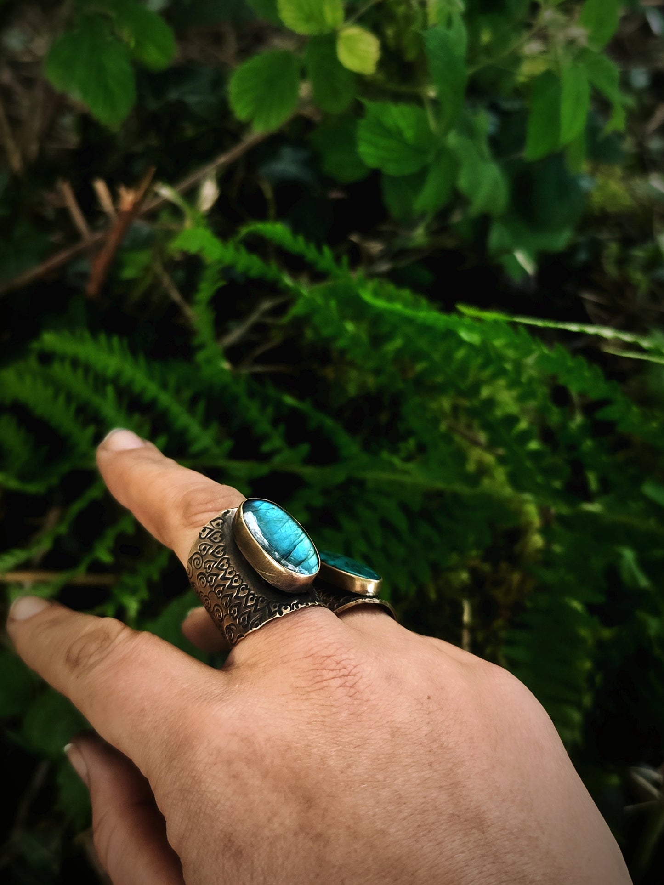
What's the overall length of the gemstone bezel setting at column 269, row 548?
~20 mm
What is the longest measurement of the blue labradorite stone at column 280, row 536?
~20 mm
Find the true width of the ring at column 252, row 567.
~26 mm
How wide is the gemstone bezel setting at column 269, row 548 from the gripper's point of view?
~12 mm
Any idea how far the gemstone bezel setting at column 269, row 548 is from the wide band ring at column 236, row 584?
~10 mm
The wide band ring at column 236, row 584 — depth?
~136 mm
